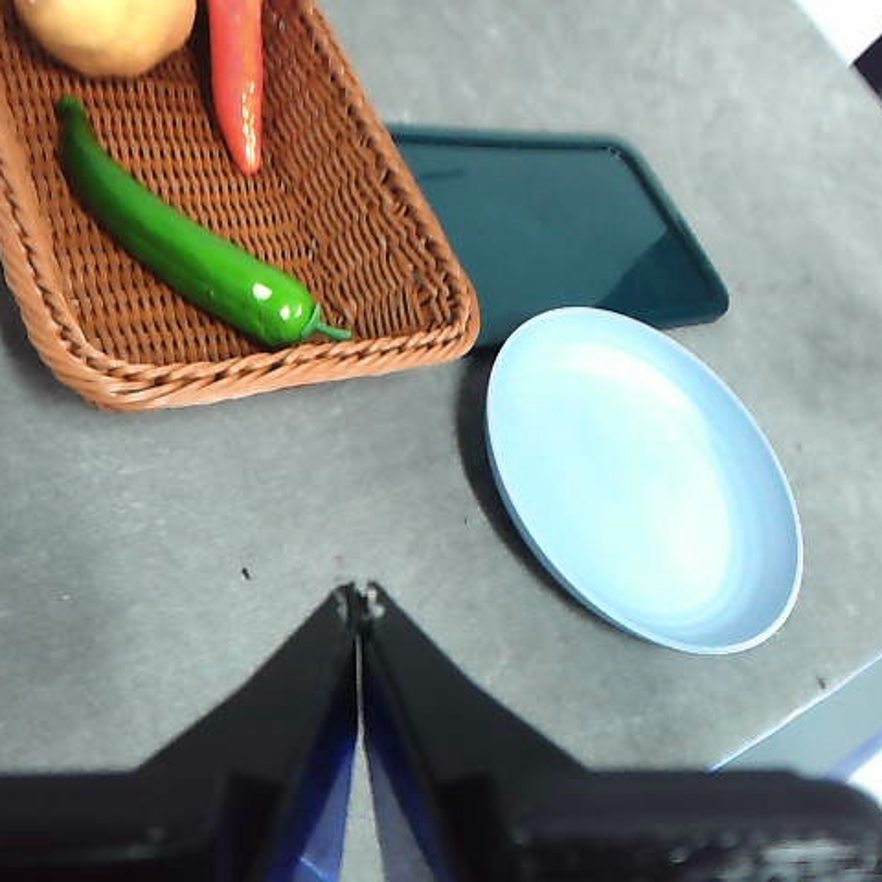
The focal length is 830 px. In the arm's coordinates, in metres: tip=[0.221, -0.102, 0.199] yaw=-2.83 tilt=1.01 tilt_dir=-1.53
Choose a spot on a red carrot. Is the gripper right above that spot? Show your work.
Red carrot: at (236, 76)
Going straight down, the gripper lands at: (140, 822)
Offset right in the image ~ -0.012 m (as if seen from straight overhead; perspective puts the point's pixel right of the landing spot)
Offset up in the image ~ 0.326 m
Image right, in the arm's axes = (cos(yaw), sin(yaw)) = (cos(-2.83), sin(-2.83)) = (-0.952, -0.307)
Image up, in the arm's axes = (-sin(yaw), cos(yaw)) = (0.307, -0.952)
Move = offset right * image right + offset up * image up = -0.012 * (-0.952, -0.307) + 0.326 * (0.307, -0.952) = (0.112, -0.307) m
Goal = tip + move = (0.221, -0.102) + (0.112, -0.307) = (0.333, -0.409) m
Distance to move = sqrt(0.112**2 + (-0.307)**2) = 0.327 m
Lined up (within 0.02 m)? 0.327 >= 0.02, so no
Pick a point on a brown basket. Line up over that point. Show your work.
Brown basket: at (32, 274)
Going straight down, the gripper lands at: (140, 822)
Offset right in the image ~ -0.072 m
Offset up in the image ~ 0.158 m
Image right, in the arm's axes = (cos(yaw), sin(yaw)) = (cos(-2.83), sin(-2.83)) = (-0.952, -0.307)
Image up, in the arm's axes = (-sin(yaw), cos(yaw)) = (0.307, -0.952)
Move = offset right * image right + offset up * image up = -0.072 * (-0.952, -0.307) + 0.158 * (0.307, -0.952) = (0.117, -0.128) m
Goal = tip + move = (0.221, -0.102) + (0.117, -0.128) = (0.338, -0.230) m
Distance to move = sqrt(0.117**2 + (-0.128)**2) = 0.173 m
Already lined up (within 0.02 m)? 0.173 >= 0.02, so no
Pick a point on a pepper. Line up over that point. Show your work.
Pepper: at (184, 239)
Going straight down, the gripper lands at: (140, 822)
Offset right in the image ~ -0.022 m (as if seen from straight overhead; perspective puts the point's pixel right of the landing spot)
Offset up in the image ~ 0.215 m
Image right, in the arm's axes = (cos(yaw), sin(yaw)) = (cos(-2.83), sin(-2.83)) = (-0.952, -0.307)
Image up, in the arm's axes = (-sin(yaw), cos(yaw)) = (0.307, -0.952)
Move = offset right * image right + offset up * image up = -0.022 * (-0.952, -0.307) + 0.215 * (0.307, -0.952) = (0.087, -0.198) m
Goal = tip + move = (0.221, -0.102) + (0.087, -0.198) = (0.308, -0.300) m
Distance to move = sqrt(0.087**2 + (-0.198)**2) = 0.216 m
Already lined up (within 0.02 m)? 0.216 >= 0.02, so no
